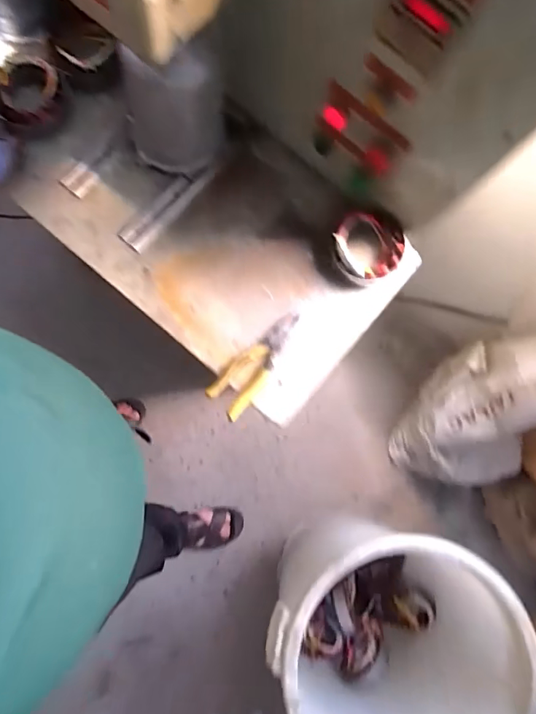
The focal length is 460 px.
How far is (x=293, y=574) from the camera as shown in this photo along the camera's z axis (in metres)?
1.098

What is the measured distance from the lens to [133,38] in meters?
0.414

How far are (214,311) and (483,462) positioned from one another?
3.219 feet

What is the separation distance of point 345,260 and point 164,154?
1.078ft

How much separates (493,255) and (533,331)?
211mm

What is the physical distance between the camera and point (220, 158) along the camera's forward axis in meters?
0.737

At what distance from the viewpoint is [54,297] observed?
164.2cm

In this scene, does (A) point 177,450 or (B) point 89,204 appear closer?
(B) point 89,204

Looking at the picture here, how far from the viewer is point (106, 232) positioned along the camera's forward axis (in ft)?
2.291

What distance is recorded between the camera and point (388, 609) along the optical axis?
109.7 centimetres

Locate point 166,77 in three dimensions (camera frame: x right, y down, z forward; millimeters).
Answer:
(-124, -339, 543)

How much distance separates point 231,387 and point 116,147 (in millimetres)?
421

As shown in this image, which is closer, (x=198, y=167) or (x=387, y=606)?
(x=198, y=167)

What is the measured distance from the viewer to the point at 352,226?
2.404 ft

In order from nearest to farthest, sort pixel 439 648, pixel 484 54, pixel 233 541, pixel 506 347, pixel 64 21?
1. pixel 484 54
2. pixel 64 21
3. pixel 439 648
4. pixel 506 347
5. pixel 233 541

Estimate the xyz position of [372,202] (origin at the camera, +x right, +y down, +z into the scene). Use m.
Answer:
(0.155, -0.238, 0.714)

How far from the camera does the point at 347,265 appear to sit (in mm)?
719

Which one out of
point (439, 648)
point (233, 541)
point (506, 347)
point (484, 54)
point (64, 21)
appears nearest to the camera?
point (484, 54)

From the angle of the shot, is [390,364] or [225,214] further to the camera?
[390,364]

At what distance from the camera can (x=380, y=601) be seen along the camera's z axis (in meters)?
1.107

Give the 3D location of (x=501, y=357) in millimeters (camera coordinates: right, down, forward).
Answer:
(562, -4, 1173)

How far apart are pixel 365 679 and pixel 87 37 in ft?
4.374

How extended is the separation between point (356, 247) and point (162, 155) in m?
0.340
